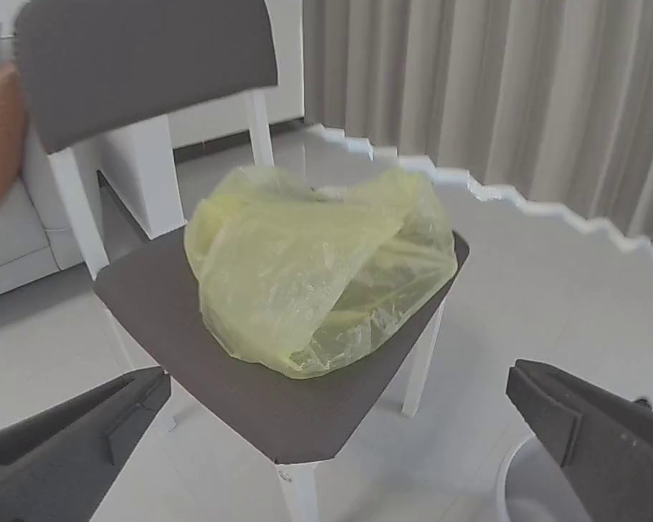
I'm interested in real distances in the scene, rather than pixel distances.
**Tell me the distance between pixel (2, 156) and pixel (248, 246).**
Roughly 73.5 centimetres.

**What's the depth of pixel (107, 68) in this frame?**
Roughly 36.0 centimetres.

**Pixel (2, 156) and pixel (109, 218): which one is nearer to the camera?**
Pixel (2, 156).

